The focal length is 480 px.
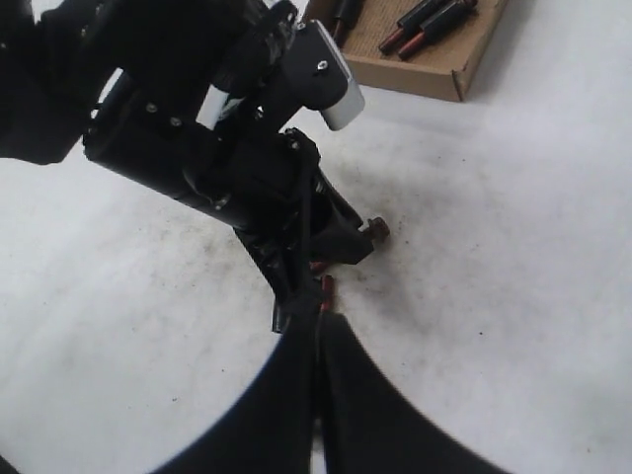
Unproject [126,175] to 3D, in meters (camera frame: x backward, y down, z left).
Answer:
(-0.240, -0.020, 0.094)

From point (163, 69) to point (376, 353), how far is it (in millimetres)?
230

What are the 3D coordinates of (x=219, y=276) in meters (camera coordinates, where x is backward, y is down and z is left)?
(-0.412, 0.053, 0.083)

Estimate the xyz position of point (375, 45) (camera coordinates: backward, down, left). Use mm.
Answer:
(-433, -151, -52)

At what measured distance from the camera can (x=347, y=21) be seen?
44.0 centimetres

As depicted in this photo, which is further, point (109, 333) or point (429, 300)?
point (109, 333)

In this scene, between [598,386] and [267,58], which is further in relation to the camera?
[598,386]

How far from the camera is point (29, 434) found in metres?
0.431

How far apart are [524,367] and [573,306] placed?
0.158ft

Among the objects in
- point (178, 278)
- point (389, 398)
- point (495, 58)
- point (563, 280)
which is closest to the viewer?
point (389, 398)

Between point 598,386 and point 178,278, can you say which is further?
point 178,278

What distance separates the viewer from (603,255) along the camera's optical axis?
12.00 inches

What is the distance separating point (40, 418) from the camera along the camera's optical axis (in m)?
0.433

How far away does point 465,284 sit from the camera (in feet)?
1.087

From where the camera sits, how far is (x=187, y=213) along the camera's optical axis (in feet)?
1.479

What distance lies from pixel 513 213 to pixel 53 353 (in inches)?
16.50

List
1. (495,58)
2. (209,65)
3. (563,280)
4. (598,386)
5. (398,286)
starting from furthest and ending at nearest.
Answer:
(495,58)
(398,286)
(563,280)
(598,386)
(209,65)

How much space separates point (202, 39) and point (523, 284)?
24.5cm

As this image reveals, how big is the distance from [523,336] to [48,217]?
0.477 m

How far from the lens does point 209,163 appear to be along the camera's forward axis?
0.244 meters

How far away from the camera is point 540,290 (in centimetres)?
31.2

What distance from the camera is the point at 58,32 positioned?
0.673ft

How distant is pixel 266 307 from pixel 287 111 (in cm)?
18.8
